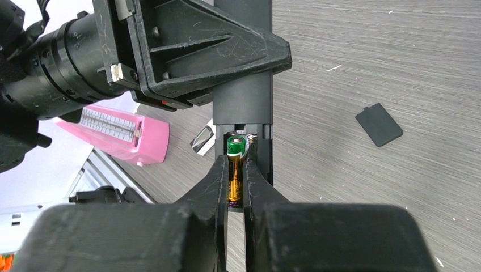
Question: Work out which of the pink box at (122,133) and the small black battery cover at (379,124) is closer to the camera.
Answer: The small black battery cover, it seems.

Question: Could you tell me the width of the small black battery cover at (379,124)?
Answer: Somewhere near 3.9 cm.

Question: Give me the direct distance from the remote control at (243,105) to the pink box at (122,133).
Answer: Straight line: 40.1 cm.

